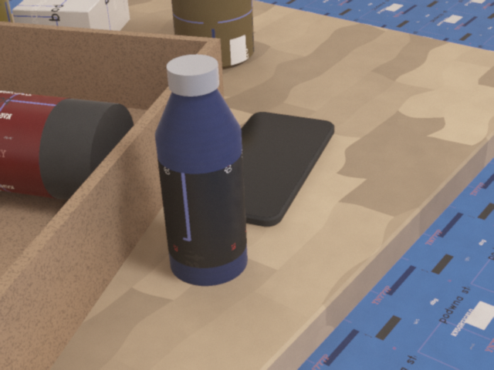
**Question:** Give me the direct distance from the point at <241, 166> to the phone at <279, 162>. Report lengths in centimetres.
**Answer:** About 14.1 cm

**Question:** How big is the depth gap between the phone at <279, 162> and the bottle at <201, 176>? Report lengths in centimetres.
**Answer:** About 15.9 cm

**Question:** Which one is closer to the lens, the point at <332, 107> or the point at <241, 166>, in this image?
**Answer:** The point at <241, 166>

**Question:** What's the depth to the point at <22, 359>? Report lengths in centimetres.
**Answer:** About 43.4 cm

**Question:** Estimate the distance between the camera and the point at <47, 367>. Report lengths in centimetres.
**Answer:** About 46.2 cm

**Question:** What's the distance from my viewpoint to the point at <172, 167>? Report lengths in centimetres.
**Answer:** About 47.9 cm

